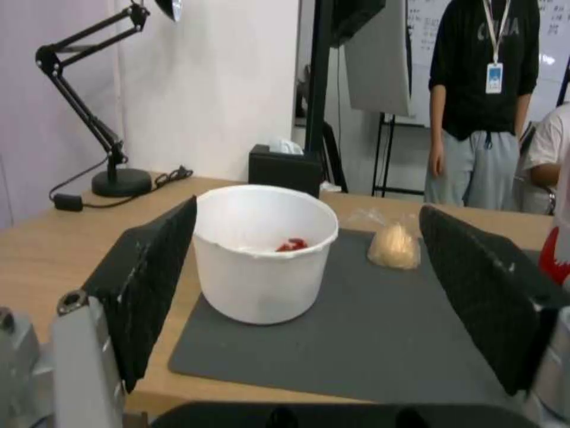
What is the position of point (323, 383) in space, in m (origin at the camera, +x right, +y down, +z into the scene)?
(0.044, 0.147, 0.328)

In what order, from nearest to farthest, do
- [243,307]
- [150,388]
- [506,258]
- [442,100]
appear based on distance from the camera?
1. [506,258]
2. [150,388]
3. [243,307]
4. [442,100]

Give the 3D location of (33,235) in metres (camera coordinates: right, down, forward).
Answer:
(-0.494, 0.035, 0.559)

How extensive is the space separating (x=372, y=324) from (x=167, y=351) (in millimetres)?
280

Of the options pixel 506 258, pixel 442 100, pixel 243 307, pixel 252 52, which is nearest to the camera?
pixel 506 258

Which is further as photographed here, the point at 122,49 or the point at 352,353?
the point at 122,49

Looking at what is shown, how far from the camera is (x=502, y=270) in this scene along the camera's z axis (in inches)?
3.34

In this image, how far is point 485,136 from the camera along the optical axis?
5.219 ft

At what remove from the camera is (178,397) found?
31.8 cm

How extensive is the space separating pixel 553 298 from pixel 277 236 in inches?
19.03

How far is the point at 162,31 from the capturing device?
0.85 meters

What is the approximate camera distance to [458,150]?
63.66 inches

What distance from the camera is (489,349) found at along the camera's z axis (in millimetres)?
91

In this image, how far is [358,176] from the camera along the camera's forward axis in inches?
115.74

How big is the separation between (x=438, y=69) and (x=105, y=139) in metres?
1.61

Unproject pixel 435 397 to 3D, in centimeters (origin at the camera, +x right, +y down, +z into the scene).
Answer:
(16.9, 15.6, 31.8)

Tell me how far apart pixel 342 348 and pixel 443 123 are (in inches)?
63.49

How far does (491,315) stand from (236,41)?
883mm

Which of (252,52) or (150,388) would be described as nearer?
(150,388)

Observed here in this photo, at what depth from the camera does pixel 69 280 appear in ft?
1.50

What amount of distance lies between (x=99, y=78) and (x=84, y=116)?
0.578 ft

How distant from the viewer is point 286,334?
1.270ft

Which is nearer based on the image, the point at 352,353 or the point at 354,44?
the point at 352,353
